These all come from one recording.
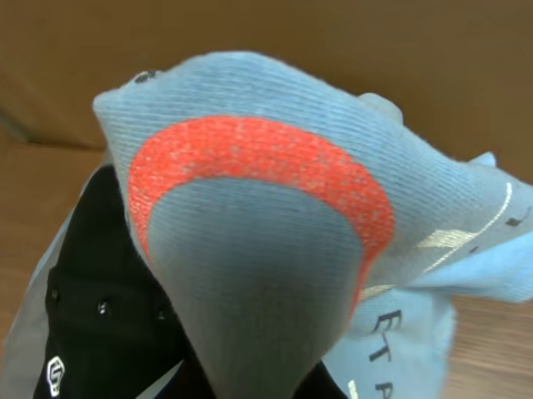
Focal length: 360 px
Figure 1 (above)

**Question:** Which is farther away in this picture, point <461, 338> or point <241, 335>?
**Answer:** point <461, 338>

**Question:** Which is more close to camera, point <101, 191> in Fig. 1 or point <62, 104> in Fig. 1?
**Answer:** point <101, 191> in Fig. 1

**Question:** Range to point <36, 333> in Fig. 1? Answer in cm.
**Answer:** 25.4cm

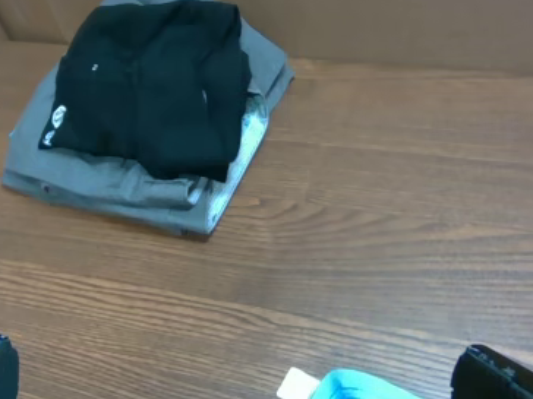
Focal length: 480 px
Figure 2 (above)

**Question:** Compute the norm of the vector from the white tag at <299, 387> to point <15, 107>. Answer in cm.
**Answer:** 51.7cm

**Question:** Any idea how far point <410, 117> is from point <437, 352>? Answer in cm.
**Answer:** 28.6cm

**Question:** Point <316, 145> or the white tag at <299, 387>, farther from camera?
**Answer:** point <316, 145>

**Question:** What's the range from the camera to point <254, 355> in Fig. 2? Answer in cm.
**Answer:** 39.6cm

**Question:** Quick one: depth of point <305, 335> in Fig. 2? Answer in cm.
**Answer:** 40.6cm

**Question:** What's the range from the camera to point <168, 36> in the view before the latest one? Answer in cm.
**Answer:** 25.6cm

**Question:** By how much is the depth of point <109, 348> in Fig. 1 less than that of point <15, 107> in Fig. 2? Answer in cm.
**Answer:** 40.8cm

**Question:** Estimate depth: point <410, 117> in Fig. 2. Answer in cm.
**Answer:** 57.1cm

